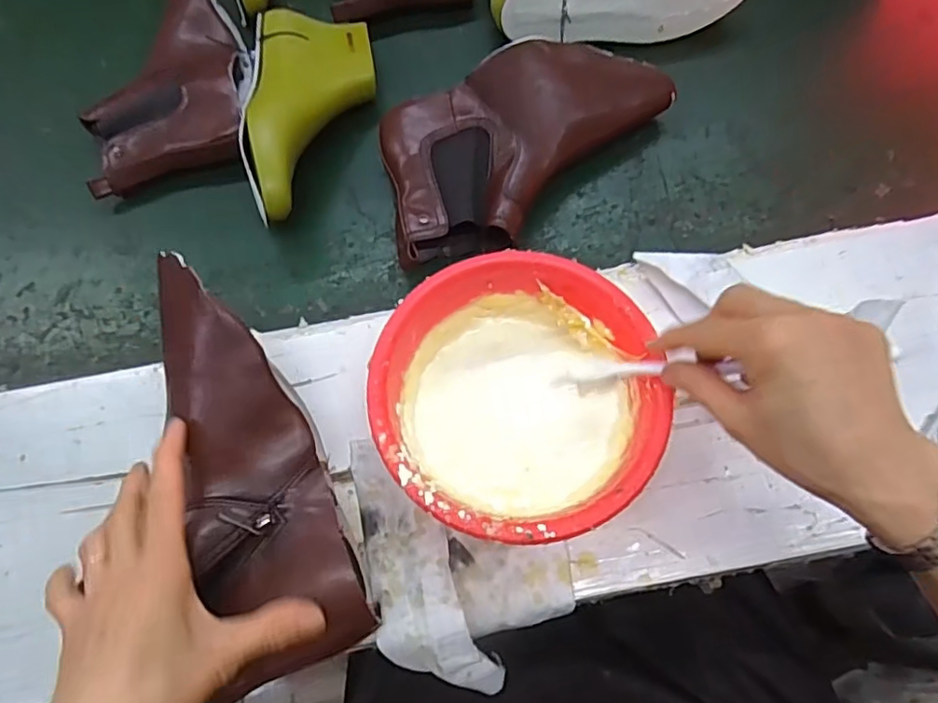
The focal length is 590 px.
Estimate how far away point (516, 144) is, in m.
0.51
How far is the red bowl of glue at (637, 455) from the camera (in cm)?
41.2
